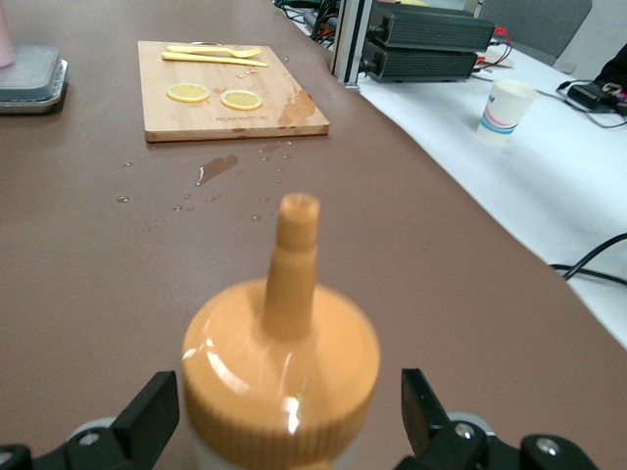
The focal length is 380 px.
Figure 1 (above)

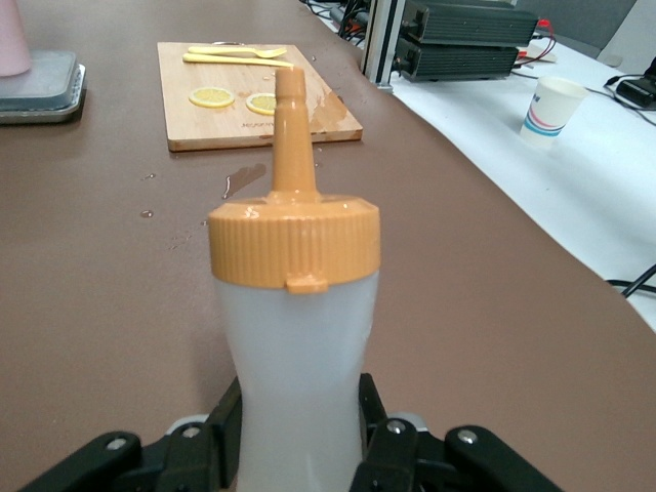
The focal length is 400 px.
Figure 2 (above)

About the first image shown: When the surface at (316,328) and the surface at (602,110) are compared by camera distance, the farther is the surface at (602,110).
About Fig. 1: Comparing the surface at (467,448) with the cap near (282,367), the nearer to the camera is the surface at (467,448).
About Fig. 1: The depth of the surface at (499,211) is 0.47 m.
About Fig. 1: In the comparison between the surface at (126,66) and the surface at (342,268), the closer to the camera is the surface at (342,268).
